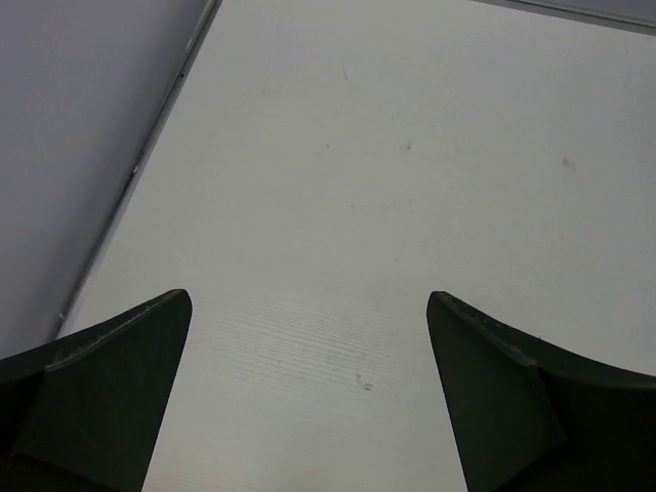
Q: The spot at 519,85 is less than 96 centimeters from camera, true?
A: Yes
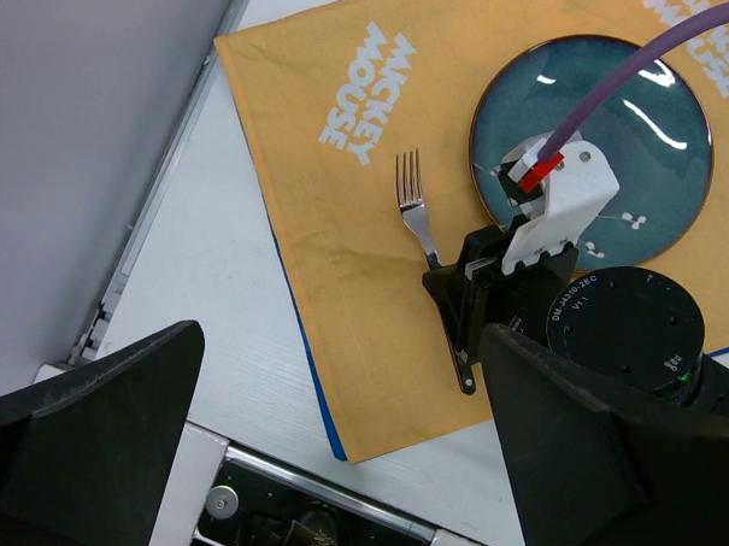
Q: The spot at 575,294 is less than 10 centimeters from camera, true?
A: No
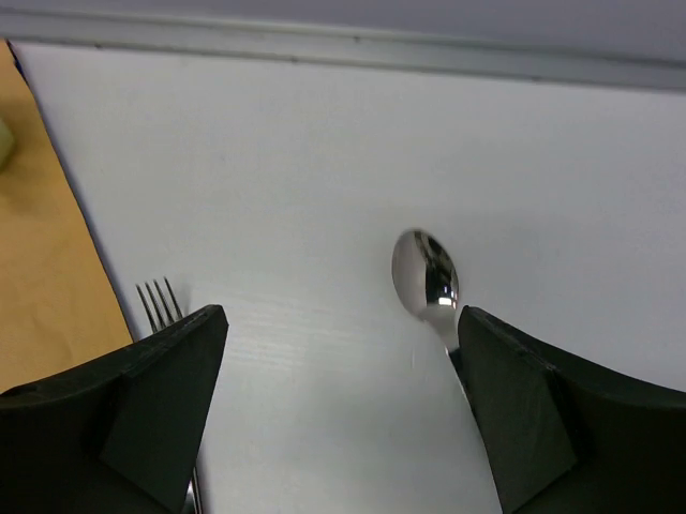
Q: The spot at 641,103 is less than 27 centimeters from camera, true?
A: No
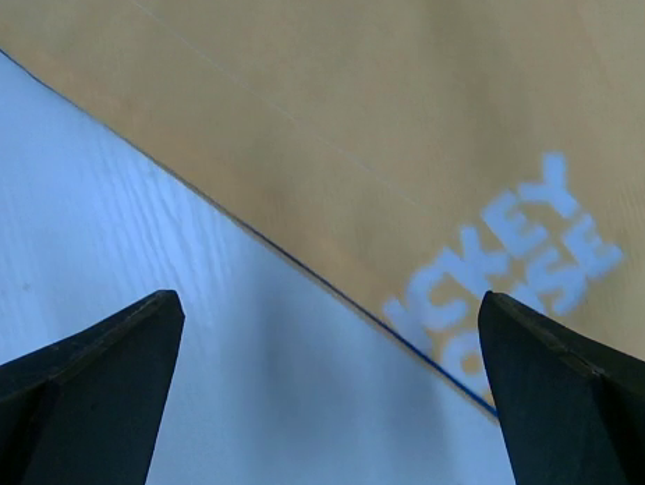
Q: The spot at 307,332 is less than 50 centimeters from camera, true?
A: Yes
